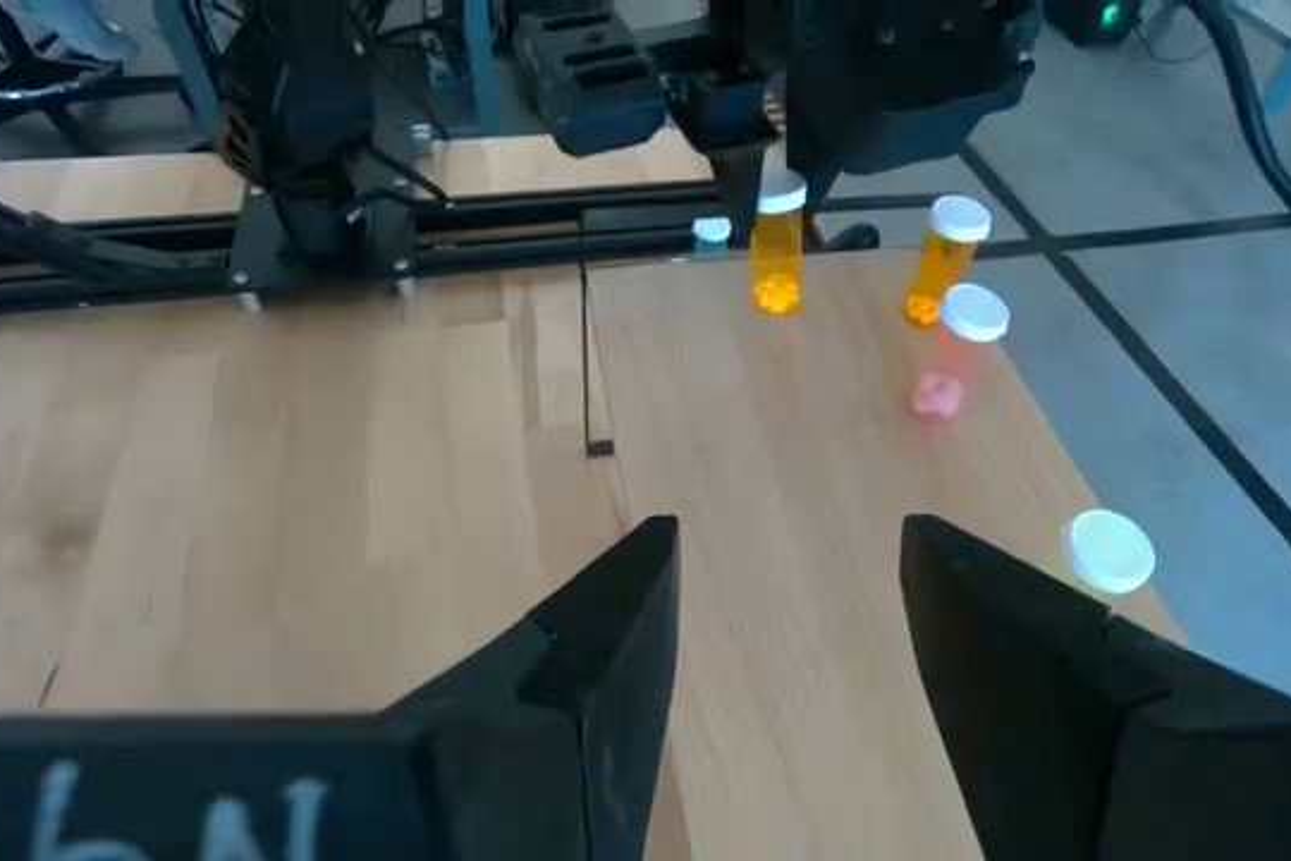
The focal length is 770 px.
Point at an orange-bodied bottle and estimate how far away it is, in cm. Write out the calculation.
Location: (959, 216)
Opposite edges: (910, 319), (970, 199)
Span in the image = sqrt((970 - 910)^2 + (319 - 199)^2) = 134 px
Real span ≈ 6.4 cm
Distance from the camera = focal length * real span / span in the image = 770 * 6.4 / 134 = 36.8 cm
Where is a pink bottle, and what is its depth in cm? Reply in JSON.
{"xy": [976, 314], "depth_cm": 30.1}
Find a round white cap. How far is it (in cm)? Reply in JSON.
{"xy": [1108, 548], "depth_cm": 23.0}
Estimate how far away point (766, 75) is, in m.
0.244
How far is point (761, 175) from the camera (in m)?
0.290
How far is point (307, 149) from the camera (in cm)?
49.9
